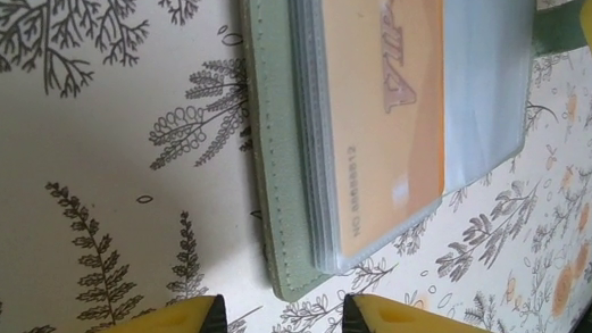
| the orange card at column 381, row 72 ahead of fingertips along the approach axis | 4 centimeters |
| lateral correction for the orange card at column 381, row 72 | Right |
